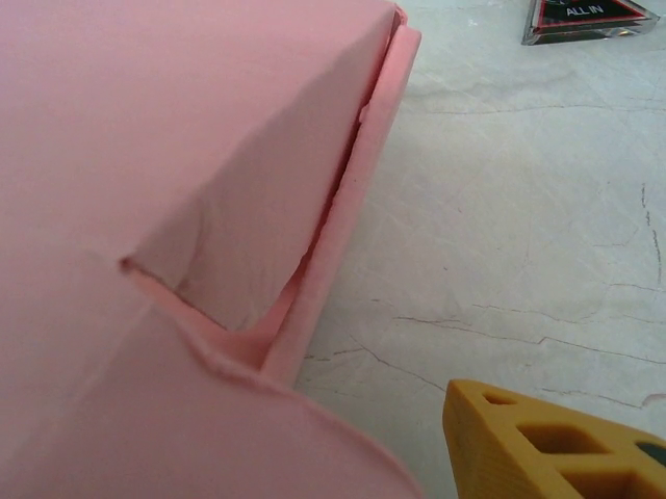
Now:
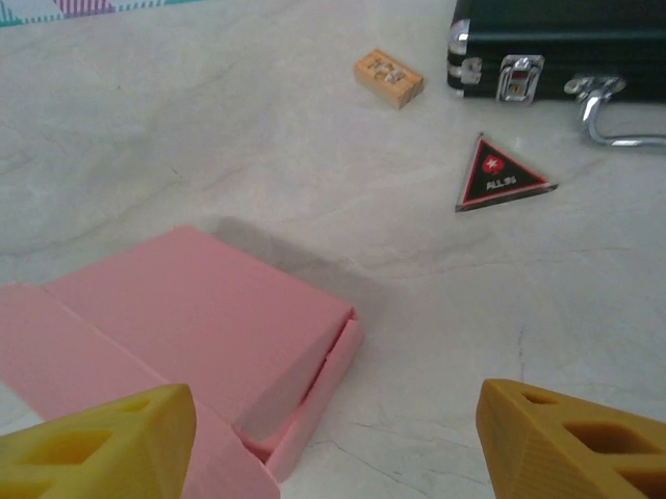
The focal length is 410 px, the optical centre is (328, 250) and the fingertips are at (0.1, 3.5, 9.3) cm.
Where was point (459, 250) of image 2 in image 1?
[534, 87]
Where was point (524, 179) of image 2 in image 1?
[614, 10]
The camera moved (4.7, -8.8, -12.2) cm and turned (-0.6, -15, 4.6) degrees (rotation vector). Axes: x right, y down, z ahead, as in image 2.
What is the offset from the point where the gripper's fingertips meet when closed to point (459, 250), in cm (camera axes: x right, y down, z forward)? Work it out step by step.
In image 1: (534, 87)
Lens distortion: small
Corrected for the turn = (534, 87) rotated by (0.6, 15, -4.6) degrees = (676, 26)
Parallax in y = 26 - 250 = -224 px
Pixels from centre = 26 - 250 = -224 px
Depth = (focal length * move down - pixels from centre * move ahead) / parallax = (410 * (-8.8) - (-224) * (-12.2)) / (-224) = (-3608 - 2732.8) / (-224) = -6340.8 / (-224) = 28.3 cm
Right of the camera = (x - centre x) * depth / focal length = (459 - 328) * 28.3 / 410 = 9.0 cm
Down from the camera = (y - centre y) * depth / focal length = (250 - 250) * 28.3 / 410 = 0.0 cm
Offset = (right, down, depth) - fingertips = (9.0, 0.0, 28.3) - (0.1, 3.5, 9.3) = (8.9, -3.5, 19.0) cm
Between the fingers? no
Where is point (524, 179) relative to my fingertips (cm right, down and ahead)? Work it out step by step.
In image 1: (614, 10)
Lens distortion: small
Corrected for the turn = (614, 10) rotated by (0.6, 15, -4.6) degrees = (789, -94)
Parallax in y = -94 - 179 = -273 px
Pixels from centre = -94 - 250 = -344 px
Depth = (focal length * move down - pixels from centre * move ahead) / parallax = (410 * (-8.8) - (-344) * (-12.2)) / (-273) = (-3608 - 4196.8) / (-273) = -7804.8 / (-273) = 28.6 cm
Right of the camera ~ 13.9 cm
Down from the camera ~ -5.0 cm
Offset = (right, down, depth) - fingertips = (13.9, -5.0, 28.6) - (0.1, 3.5, 9.3) = (13.8, -8.5, 19.3) cm
Between the fingers? no
